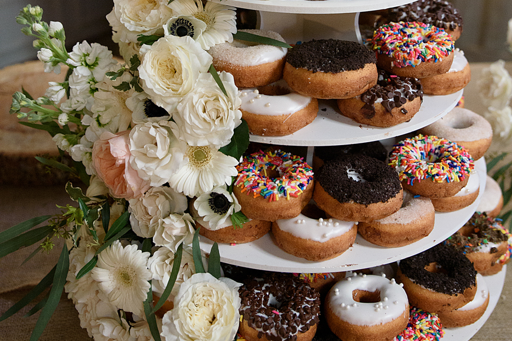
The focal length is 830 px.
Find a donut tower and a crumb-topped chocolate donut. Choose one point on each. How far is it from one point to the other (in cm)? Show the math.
Donut tower: at (358, 199), depth ≈ 76.7 cm
Crumb-topped chocolate donut: at (357, 188), depth ≈ 77.8 cm
Gap across the image ≈ 0.8 cm
Depth gap = 77.8 - 76.7 = 1.1 cm
Distance = √(gap across the image² + depth gap²) = √(0.8² + 1.1²) = 1.4 cm
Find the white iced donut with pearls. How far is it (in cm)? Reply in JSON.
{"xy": [367, 310], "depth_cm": 78.4}
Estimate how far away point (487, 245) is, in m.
0.91
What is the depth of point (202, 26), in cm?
74.9
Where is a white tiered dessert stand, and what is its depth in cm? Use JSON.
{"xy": [360, 252], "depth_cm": 79.4}
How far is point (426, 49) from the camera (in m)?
0.81
